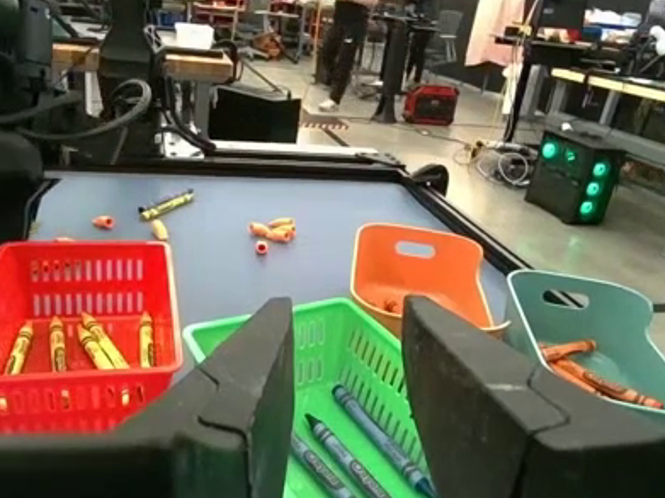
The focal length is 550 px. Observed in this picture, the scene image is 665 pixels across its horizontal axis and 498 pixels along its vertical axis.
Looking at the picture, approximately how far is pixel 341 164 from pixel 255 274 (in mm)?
367

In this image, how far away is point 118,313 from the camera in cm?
39.0

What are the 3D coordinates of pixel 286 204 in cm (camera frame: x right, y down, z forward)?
(-5.8, -5.4, 67.2)

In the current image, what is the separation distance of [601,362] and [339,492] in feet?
0.83

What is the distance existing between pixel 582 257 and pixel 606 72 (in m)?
1.25

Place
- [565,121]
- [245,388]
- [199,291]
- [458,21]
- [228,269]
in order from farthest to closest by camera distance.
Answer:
[458,21] → [565,121] → [228,269] → [199,291] → [245,388]

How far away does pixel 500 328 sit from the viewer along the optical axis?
0.35 meters

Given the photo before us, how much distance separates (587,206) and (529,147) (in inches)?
43.68

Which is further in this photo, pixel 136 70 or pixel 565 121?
pixel 565 121

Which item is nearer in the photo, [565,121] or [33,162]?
[33,162]

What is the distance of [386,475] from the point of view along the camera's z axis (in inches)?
11.69

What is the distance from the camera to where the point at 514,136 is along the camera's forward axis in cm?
499.7

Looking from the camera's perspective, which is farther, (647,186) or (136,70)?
(647,186)

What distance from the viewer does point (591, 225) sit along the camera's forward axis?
12.531 ft

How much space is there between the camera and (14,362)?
32.5 centimetres

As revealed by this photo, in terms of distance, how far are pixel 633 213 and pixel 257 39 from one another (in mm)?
3354

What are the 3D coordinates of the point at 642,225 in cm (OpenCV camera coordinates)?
(214.1, -16.7, 398.2)

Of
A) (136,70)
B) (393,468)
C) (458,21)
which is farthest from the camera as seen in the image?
(458,21)

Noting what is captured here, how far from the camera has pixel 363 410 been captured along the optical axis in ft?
1.08

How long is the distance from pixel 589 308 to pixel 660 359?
6.2 centimetres

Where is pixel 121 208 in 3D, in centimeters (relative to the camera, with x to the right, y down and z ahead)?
(-23.2, -4.5, 58.9)

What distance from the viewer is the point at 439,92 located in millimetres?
5304

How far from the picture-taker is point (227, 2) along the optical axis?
15.191 feet
